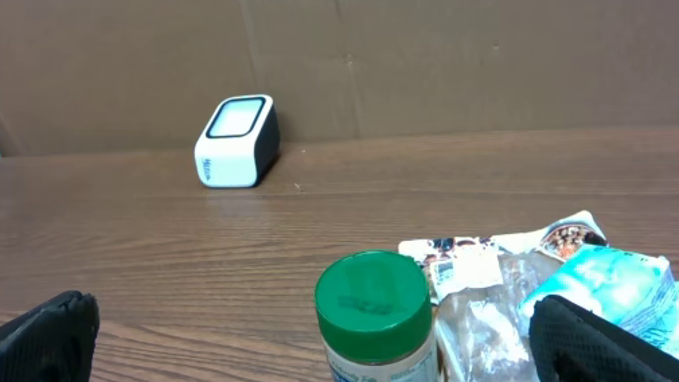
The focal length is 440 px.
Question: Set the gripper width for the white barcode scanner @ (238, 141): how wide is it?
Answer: ~114mm

